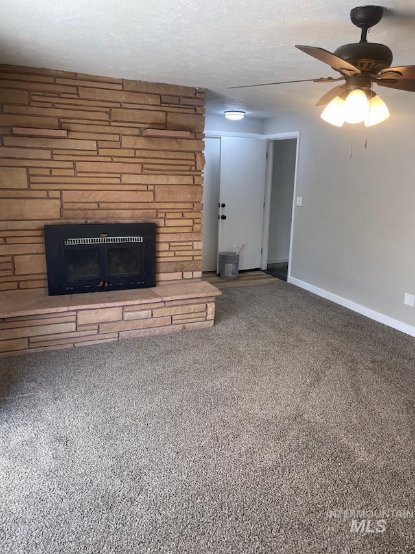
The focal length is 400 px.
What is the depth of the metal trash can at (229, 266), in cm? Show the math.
Opposite edges: (228, 251), (228, 278)
Physical size ≈ 40.2 cm
Size in the image = 278 - 251 = 27 px
Distance from the camera = focal length · physical size / size in the image = 400 · 40.2 / 27 = 595.6 cm
